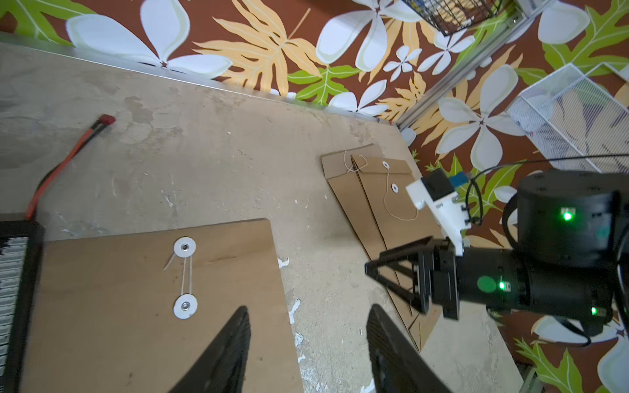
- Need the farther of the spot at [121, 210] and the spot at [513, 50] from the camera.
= spot at [513, 50]
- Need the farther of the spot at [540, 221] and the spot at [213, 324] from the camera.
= spot at [213, 324]
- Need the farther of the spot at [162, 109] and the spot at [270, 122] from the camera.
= spot at [270, 122]
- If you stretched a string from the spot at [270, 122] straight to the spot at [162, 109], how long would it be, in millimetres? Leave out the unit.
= 184
